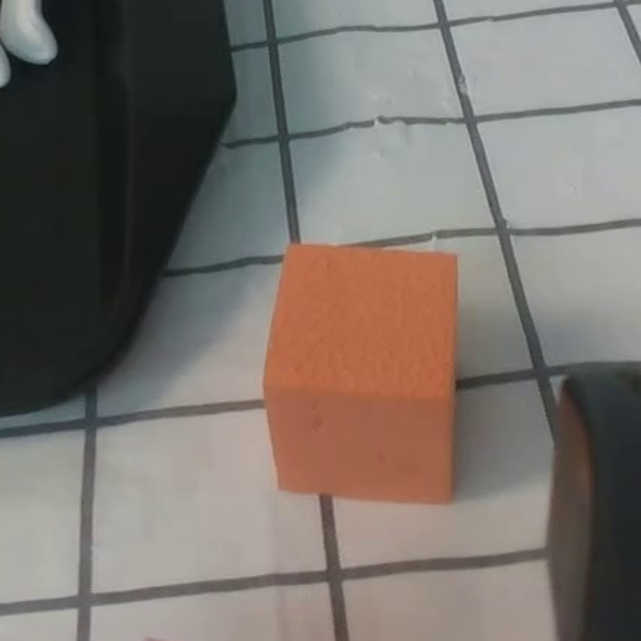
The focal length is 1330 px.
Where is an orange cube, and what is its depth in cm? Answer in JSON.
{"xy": [364, 369], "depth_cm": 22.4}
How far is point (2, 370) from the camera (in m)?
0.271
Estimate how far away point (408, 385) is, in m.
0.221
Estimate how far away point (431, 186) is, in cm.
29.8
